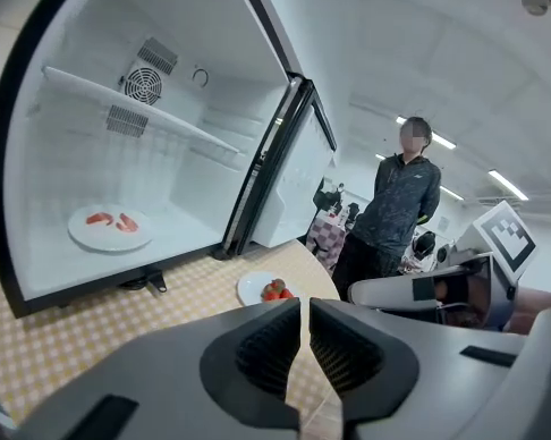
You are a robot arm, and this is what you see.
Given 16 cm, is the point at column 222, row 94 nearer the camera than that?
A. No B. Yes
A
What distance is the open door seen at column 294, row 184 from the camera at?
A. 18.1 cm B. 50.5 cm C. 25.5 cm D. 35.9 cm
B
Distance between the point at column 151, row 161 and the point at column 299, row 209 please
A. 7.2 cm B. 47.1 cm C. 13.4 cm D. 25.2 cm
B
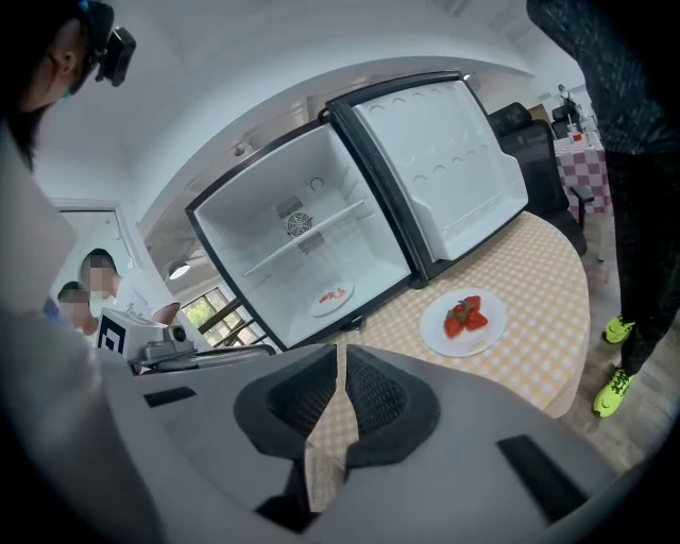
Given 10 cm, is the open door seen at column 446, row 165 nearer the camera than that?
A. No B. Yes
A
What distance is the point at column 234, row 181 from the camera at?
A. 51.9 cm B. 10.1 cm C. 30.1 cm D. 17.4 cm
C
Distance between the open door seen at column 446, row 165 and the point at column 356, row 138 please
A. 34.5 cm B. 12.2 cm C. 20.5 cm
C
